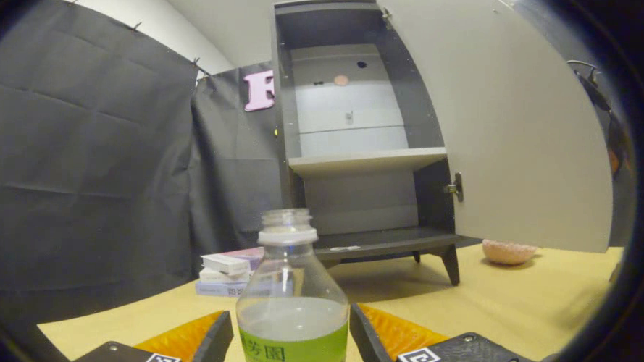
Given the spot at pixel [166, 234] and the spot at pixel [408, 135], the farther one from the lens is the spot at pixel [166, 234].
Depth-wise, of the spot at pixel [413, 216] and the spot at pixel [185, 192], the nearer is the spot at pixel [413, 216].
In this image, the depth of the spot at pixel [259, 107] is roughly 126.3 cm.
From where the picture was taken, the spot at pixel [411, 308] is about 38.8 cm away.
The distance from the camera to the spot at pixel [273, 142] is 117.8 cm.
